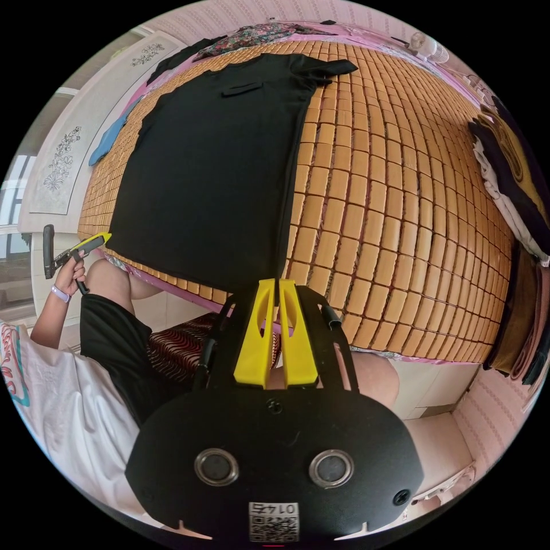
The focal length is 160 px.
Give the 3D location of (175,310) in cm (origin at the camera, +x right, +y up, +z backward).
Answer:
(-67.1, -20.4, -95.1)

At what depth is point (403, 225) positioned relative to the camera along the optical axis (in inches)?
5.89

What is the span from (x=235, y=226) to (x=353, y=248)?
145 mm

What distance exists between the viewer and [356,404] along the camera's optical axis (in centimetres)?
4.2

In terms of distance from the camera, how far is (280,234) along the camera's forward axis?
0.182m

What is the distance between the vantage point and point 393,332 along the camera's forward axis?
6.43 inches

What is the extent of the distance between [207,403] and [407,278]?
0.712 ft

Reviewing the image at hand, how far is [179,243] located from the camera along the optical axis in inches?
8.48

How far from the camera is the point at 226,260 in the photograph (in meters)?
0.202

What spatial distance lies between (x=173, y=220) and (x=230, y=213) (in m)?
0.103

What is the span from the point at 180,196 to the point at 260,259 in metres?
0.167

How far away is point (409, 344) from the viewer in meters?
0.157

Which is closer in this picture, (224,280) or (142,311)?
(224,280)

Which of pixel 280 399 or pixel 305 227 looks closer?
pixel 280 399

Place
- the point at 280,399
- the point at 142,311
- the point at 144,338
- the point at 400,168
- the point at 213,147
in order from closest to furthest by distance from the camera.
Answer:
the point at 280,399
the point at 400,168
the point at 213,147
the point at 144,338
the point at 142,311

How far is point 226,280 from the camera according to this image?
0.205 m

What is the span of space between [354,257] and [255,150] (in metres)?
0.187

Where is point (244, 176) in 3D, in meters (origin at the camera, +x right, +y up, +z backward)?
(-0.040, 0.134, -0.182)

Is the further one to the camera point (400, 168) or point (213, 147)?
point (213, 147)

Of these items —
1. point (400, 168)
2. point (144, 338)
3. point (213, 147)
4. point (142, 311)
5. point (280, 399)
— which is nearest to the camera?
point (280, 399)

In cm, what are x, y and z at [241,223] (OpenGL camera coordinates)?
(-4.2, 7.0, -19.1)

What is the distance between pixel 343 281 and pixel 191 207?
22.9 cm

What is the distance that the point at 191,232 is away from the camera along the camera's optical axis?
208mm
